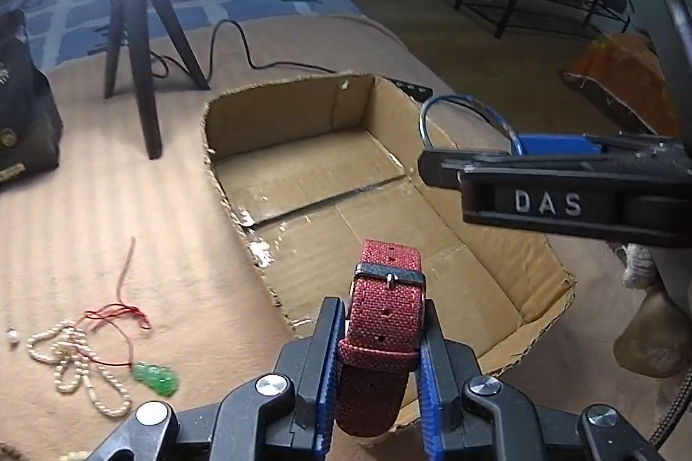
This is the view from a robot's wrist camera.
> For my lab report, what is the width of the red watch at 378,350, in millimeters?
Approximately 19 millimeters.
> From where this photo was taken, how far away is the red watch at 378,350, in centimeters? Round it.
Approximately 10 centimeters.
